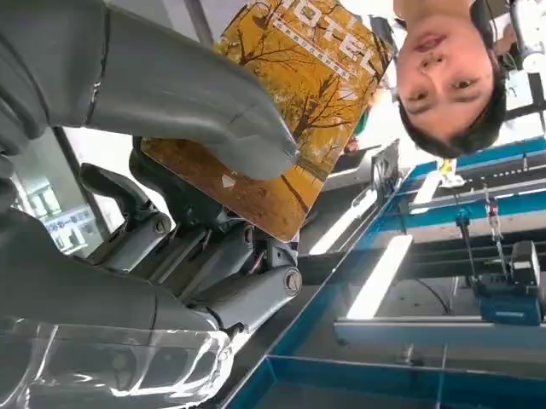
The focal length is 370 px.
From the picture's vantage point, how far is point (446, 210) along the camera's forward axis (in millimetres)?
4417

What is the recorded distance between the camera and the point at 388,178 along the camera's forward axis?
5.36 m

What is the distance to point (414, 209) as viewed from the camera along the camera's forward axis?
470.6 centimetres

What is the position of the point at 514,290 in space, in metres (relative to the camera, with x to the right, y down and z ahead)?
(1.185, 0.425, 1.794)

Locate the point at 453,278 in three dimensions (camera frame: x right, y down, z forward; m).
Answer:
(1.681, 0.689, 3.425)

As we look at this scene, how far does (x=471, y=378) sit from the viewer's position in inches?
74.58

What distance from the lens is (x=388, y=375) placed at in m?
2.11

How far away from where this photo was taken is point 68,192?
3.48 metres

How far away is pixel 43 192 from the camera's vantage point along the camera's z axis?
3.46 m

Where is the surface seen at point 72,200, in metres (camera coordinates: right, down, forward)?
(-1.912, -0.036, 3.485)

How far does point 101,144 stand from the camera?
3.36m

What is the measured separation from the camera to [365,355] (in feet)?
8.57

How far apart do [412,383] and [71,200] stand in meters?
3.23
